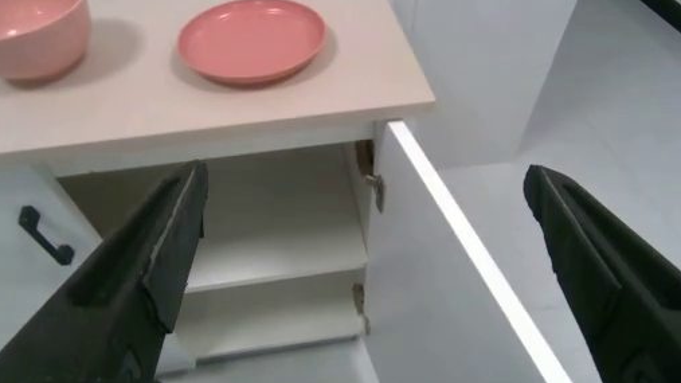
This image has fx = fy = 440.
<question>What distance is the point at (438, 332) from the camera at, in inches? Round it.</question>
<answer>Approximately 20 inches</answer>
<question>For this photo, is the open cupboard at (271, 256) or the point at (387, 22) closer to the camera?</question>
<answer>The point at (387, 22)</answer>
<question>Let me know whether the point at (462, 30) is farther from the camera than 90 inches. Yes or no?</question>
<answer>No</answer>
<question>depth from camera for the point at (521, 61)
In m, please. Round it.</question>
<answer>Approximately 1.21 meters</answer>
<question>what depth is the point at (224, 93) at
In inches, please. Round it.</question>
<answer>Approximately 19 inches</answer>
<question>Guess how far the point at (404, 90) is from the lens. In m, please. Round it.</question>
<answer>Approximately 0.48 meters</answer>
